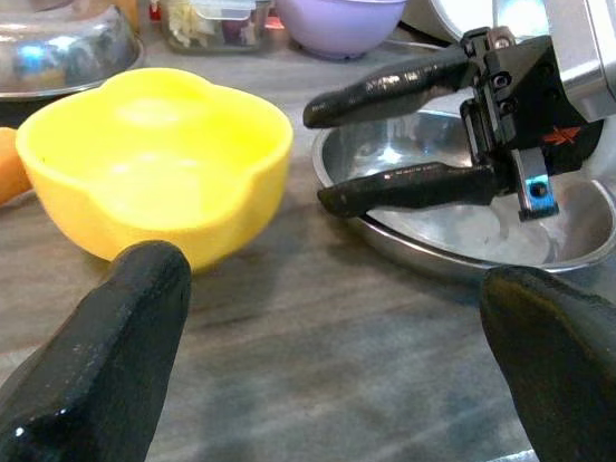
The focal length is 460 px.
Straight-line distance, the point at (194,396) to the point at (253,392)? Give it in centimeters. No need to be exact. Don't use digits.
=> two centimetres
Please report the distance between the lens and the point at (253,392). Give it in centimeters. No need to be exact. Don't use digits.
=> sixteen centimetres
Between the point at (140,11) and the point at (403,172), which is further from where the shot was taken?
=> the point at (140,11)
Depth reading at the point at (338,301)? Give it in centimeters. No need to be exact. Don't use digits.
=> nineteen centimetres
Need the closer of the point at (54,282) and the point at (194,396) to the camera.
=> the point at (194,396)
